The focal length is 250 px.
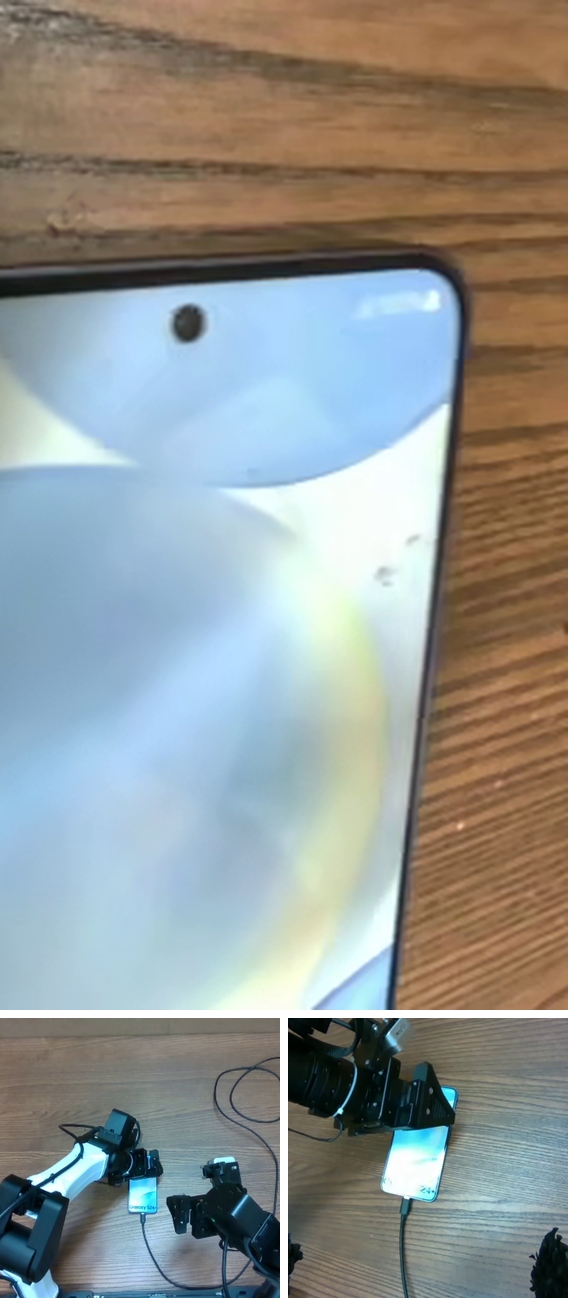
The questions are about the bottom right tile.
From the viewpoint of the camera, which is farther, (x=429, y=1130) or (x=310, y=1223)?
(x=310, y=1223)

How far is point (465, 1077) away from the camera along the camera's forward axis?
0.357 metres

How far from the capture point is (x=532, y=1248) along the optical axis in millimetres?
289

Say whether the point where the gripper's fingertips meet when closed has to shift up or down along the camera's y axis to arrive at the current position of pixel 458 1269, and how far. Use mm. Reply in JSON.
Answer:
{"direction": "down", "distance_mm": 100}

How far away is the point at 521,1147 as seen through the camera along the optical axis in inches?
12.45

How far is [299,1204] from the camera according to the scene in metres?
0.393

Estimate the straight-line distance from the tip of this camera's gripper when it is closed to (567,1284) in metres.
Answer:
0.050

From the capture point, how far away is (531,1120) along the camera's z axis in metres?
0.319

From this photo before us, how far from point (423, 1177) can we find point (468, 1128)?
88 millimetres

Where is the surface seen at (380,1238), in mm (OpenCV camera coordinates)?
(-66, 110, 343)

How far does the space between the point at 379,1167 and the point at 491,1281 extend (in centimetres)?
20.6

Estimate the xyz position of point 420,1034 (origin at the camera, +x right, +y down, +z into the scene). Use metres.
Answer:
(-0.012, -0.194, 0.395)

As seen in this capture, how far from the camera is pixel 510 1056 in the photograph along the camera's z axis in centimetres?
34.5

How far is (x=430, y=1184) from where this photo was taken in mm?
333

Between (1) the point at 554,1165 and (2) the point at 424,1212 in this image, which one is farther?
(2) the point at 424,1212

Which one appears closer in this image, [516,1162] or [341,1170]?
[516,1162]

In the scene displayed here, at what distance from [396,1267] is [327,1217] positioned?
13.0 cm

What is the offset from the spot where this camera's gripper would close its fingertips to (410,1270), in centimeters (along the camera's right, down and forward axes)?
(-1.8, 10.9, 22.7)

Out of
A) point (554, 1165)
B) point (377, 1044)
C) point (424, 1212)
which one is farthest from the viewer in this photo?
point (424, 1212)

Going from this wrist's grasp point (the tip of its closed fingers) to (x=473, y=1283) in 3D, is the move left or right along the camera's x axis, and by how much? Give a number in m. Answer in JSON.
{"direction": "right", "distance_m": 0.057}

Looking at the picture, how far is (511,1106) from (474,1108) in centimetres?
4.8

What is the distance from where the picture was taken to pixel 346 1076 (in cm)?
22.4

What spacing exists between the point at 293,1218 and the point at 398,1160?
0.652 ft

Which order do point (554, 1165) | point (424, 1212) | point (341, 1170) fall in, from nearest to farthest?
point (554, 1165) → point (424, 1212) → point (341, 1170)

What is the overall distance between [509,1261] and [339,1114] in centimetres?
24.7

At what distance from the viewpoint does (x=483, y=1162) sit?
12.78 inches

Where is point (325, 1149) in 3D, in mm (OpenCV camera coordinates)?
(-166, -13, 400)
